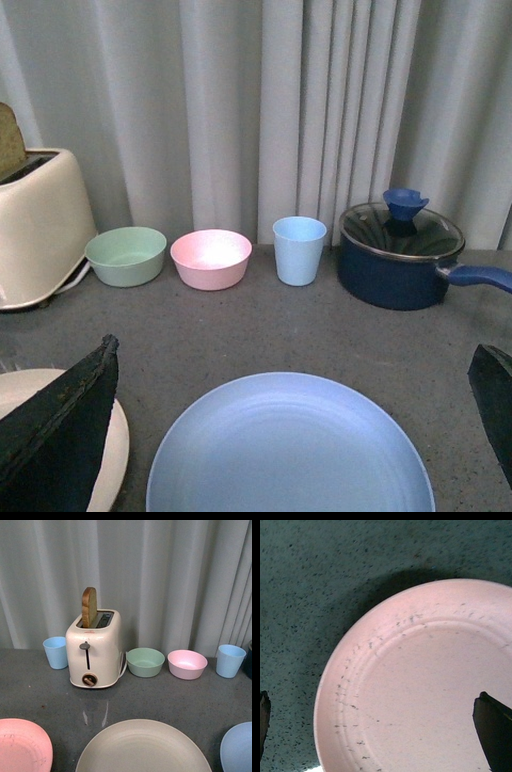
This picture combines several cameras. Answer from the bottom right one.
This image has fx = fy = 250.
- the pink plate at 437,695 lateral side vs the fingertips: Right.
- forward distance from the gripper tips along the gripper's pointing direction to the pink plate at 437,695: 9.1cm.
